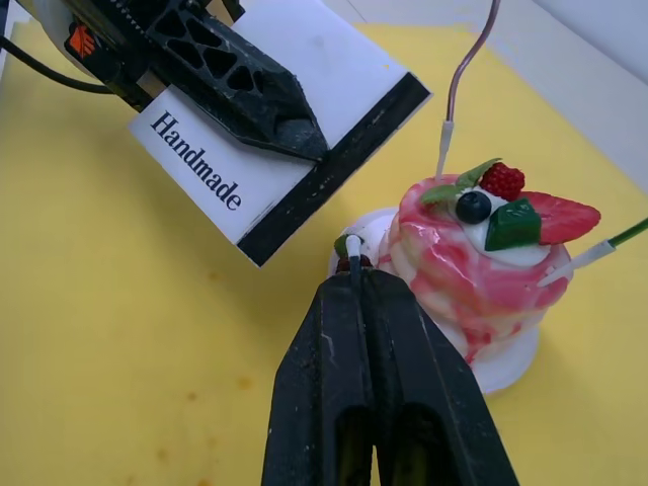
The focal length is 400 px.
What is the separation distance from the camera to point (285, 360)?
6.7 cm

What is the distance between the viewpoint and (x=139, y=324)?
0.605ft

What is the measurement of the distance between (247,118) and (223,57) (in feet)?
0.075

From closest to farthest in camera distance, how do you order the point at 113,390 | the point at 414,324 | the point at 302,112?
1. the point at 414,324
2. the point at 302,112
3. the point at 113,390

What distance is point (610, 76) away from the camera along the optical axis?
581mm

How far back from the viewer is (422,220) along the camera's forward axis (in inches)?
7.23

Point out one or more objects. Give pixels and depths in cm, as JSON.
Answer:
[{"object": "match", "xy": [351, 246], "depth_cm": 10.5}]

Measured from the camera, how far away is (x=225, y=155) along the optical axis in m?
0.133

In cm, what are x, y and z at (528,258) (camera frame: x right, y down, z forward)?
(8.8, 0.7, 16.9)

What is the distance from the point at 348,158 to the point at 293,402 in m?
0.089

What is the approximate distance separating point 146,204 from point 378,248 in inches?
5.29

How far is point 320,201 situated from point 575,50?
0.689 meters

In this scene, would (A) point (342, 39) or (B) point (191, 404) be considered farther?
(B) point (191, 404)

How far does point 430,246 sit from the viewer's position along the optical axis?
17.8 cm

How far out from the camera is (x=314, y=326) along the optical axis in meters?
0.072

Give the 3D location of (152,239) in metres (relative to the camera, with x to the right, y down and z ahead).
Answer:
(-0.092, -0.001, 0.213)

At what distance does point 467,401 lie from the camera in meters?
0.060

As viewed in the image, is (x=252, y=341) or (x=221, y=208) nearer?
(x=221, y=208)
